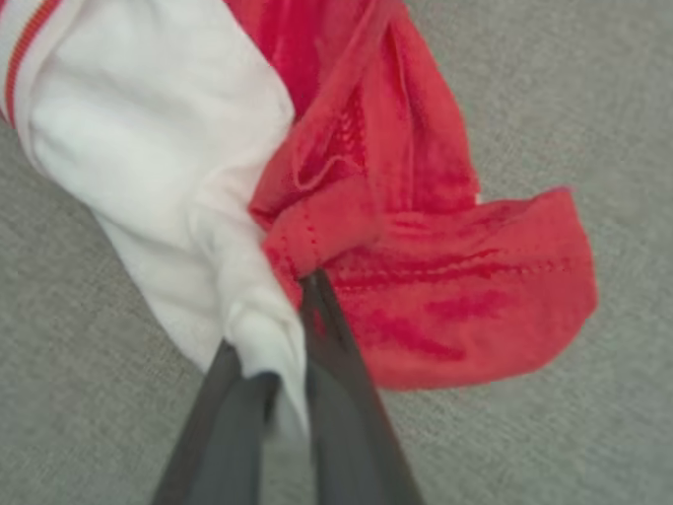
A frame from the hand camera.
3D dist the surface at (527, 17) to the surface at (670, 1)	2.3 inches
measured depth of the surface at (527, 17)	6.6 inches
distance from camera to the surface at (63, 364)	4.9 inches
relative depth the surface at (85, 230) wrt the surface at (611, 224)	-0.9 inches
